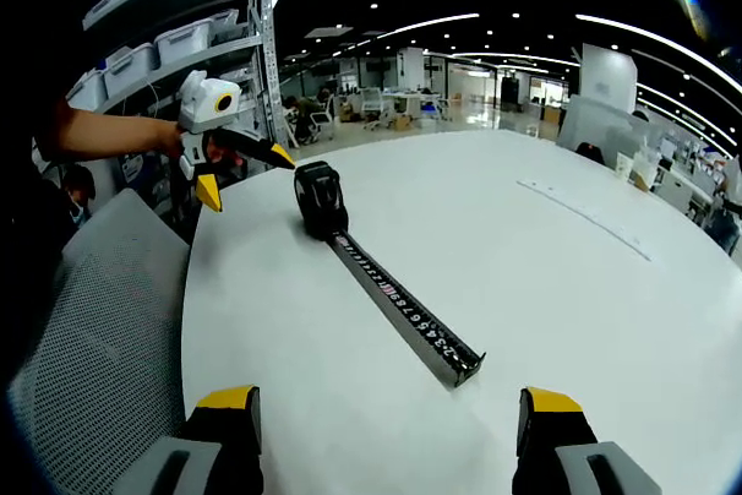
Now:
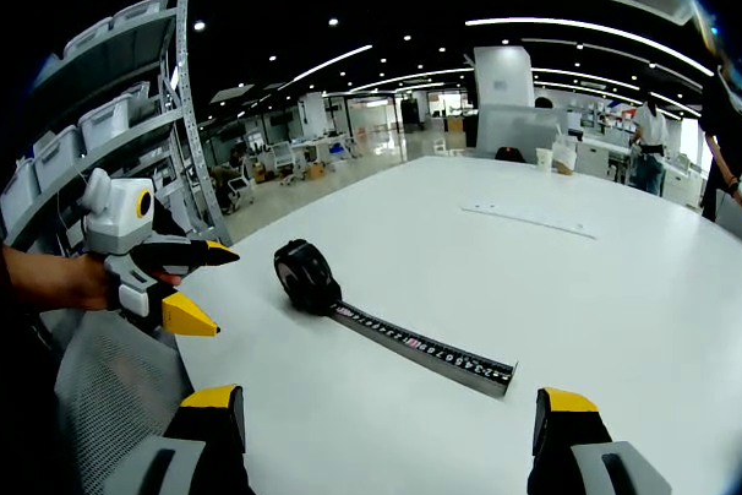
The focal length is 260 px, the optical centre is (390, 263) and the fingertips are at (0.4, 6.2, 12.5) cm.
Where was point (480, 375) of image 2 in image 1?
[438, 351]
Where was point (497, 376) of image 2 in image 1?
[456, 360]
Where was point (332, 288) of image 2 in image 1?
[339, 215]
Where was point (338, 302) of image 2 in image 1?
[342, 230]
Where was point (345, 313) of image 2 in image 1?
[343, 242]
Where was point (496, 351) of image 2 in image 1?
[475, 333]
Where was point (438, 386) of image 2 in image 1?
[395, 347]
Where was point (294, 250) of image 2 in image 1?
[310, 169]
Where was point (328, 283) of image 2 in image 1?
[336, 209]
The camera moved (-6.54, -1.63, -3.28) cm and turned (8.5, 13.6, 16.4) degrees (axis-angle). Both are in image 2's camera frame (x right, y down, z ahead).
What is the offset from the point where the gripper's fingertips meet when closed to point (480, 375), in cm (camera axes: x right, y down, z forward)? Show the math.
In image 1: (438, 351)
Lens distortion: too large to triangulate
Estimated depth ~ 20.0 cm
Right of the camera ~ 7.8 cm
Down from the camera ~ 9.7 cm
From the fingertips = (right, down, depth) - fingertips = (7.8, 9.7, 20.0) - (0.4, 6.2, 12.5) = (7.4, 3.5, 7.5) cm
Between the fingers? no
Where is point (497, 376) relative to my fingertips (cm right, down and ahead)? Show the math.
In image 1: (456, 360)
Lens distortion: too large to triangulate
Estimated depth ~ 19.4 cm
Right of the camera ~ 9.2 cm
Down from the camera ~ 9.6 cm
From the fingertips = (right, down, depth) - fingertips = (9.2, 9.6, 19.4) - (0.4, 6.2, 12.5) = (8.8, 3.4, 6.9) cm
Between the fingers? no
